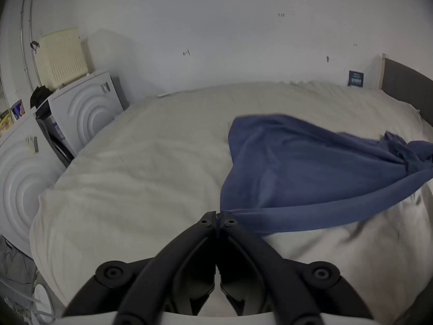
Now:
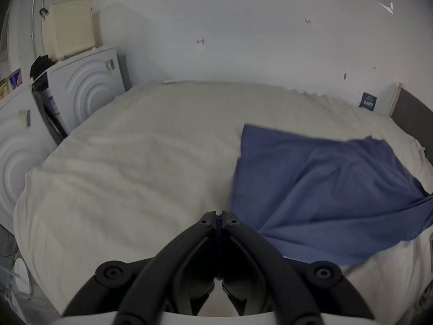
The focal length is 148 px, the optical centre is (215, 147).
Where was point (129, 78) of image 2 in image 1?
[125, 98]
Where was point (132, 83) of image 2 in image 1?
[128, 102]
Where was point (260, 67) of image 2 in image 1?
[245, 67]
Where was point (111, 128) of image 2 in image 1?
[116, 142]
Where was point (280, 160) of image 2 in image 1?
[272, 141]
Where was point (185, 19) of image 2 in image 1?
[168, 35]
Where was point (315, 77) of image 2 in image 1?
[299, 66]
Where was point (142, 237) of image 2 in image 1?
[155, 225]
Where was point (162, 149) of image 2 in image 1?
[165, 151]
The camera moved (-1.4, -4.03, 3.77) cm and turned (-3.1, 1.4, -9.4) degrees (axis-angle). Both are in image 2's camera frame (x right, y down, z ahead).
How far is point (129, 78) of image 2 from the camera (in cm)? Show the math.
Same point in image 1: (125, 98)
Lens distortion: too large to triangulate
Depth ≈ 101.6 cm
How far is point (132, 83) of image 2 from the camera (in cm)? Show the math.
Same point in image 1: (128, 102)
Lens distortion: too large to triangulate
Depth ≈ 104.3 cm
